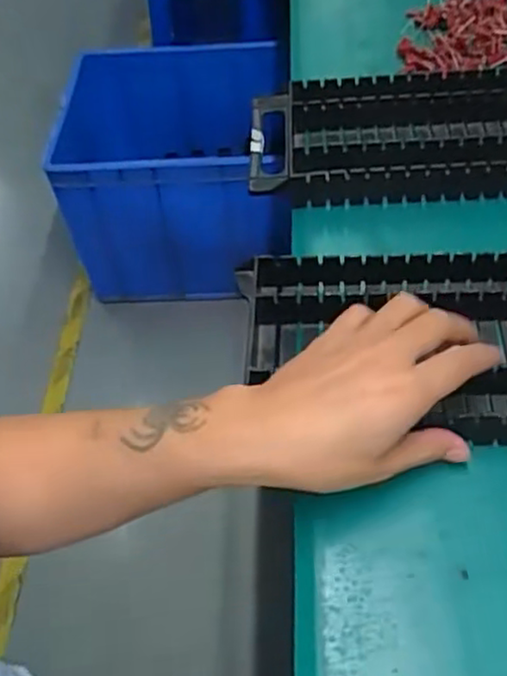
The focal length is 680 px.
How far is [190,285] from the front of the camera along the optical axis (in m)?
1.444

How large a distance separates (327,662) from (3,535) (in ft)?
0.671

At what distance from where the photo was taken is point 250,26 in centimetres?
151.8

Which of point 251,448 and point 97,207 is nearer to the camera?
point 251,448

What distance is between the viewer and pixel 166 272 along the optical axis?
142.6cm

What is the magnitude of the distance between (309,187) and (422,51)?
23.1 cm

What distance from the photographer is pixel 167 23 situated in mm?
1608

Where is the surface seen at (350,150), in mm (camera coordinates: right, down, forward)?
(79, -150, 553)

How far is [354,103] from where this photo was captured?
0.597 metres

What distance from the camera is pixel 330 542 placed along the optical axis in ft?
1.238

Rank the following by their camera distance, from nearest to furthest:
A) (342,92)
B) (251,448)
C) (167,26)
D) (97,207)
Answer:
(251,448), (342,92), (97,207), (167,26)

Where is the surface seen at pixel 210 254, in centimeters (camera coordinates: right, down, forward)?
(-8.3, -16.2, 136.4)

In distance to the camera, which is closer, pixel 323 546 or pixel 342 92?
pixel 323 546

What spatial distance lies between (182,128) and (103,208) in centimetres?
36.1

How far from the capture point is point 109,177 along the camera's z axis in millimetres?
1237

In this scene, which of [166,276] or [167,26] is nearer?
[166,276]

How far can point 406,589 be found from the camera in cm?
35.9

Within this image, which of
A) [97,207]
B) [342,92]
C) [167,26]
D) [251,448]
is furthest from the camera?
[167,26]

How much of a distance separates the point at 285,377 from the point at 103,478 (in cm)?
11.9

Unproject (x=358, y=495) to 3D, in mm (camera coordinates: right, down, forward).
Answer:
(62, 94, 393)

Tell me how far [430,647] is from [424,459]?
0.101 meters

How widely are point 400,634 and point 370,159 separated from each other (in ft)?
1.156

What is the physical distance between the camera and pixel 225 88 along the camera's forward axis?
1.492 metres
